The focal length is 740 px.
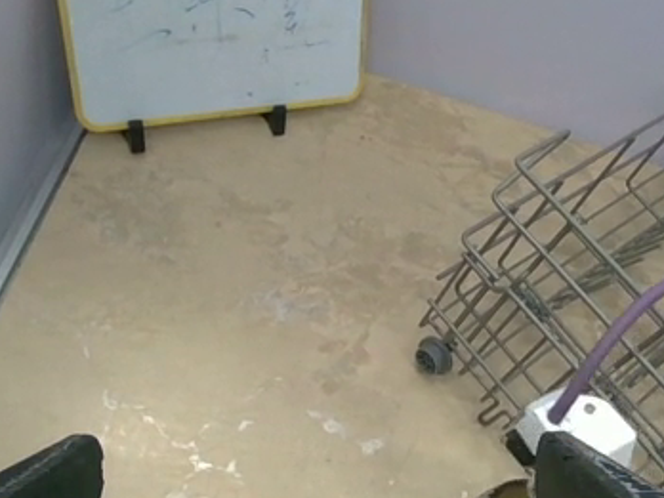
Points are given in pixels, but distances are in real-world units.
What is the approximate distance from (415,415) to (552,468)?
51.6 cm

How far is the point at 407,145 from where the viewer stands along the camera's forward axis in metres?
0.824

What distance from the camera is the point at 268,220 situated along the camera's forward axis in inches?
28.37

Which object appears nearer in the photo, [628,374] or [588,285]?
[628,374]

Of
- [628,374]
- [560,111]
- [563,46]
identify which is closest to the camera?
[628,374]

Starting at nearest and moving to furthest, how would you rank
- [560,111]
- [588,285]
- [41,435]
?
1. [41,435]
2. [588,285]
3. [560,111]

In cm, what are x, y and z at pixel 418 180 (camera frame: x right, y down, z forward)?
(9.3, -7.1, 79.7)

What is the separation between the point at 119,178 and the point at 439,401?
361mm

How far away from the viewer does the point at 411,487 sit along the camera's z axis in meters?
0.594

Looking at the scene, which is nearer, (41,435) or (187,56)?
(41,435)

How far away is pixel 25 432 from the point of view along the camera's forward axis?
1.820 feet

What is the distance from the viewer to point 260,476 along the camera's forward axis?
0.573 metres

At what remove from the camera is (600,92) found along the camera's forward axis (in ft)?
2.804

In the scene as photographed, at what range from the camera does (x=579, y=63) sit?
0.833 meters

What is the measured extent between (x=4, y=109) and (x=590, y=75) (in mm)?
602

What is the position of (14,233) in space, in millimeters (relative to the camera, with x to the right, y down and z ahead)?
(-283, -13, 675)

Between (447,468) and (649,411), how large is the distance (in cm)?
21.5

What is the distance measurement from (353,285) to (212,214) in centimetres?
14.9

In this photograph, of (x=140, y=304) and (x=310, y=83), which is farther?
(x=310, y=83)

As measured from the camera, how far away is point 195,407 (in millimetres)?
595

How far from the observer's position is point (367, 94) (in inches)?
33.75

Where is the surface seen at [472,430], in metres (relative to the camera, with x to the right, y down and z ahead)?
(0.124, 0.160, 0.639)

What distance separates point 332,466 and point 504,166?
41.4 cm
